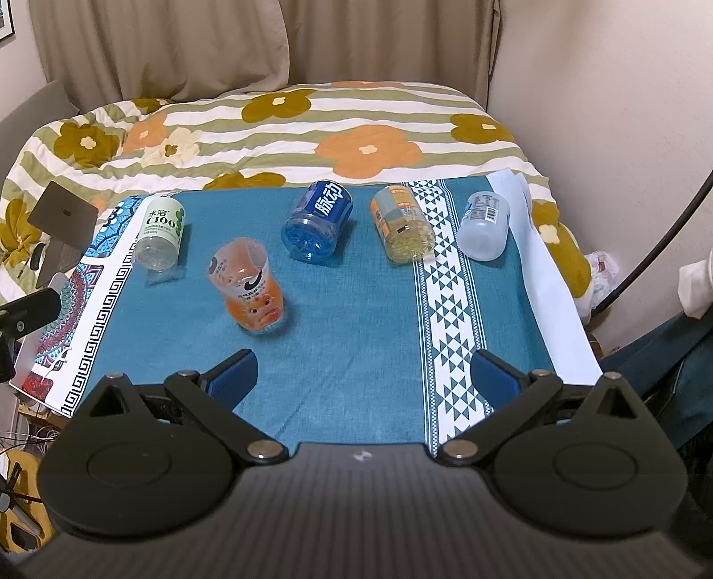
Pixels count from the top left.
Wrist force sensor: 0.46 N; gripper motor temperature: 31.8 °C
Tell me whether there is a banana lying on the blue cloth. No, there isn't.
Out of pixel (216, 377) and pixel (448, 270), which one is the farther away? pixel (448, 270)
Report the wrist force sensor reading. 0.46 N
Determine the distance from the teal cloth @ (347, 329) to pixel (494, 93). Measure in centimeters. 138.2
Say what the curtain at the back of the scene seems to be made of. It seems to be made of fabric.
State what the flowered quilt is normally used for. It is normally used to keep someone warm in bed.
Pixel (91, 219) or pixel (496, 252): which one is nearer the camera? pixel (496, 252)
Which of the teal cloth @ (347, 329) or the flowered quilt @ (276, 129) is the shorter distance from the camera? teal cloth
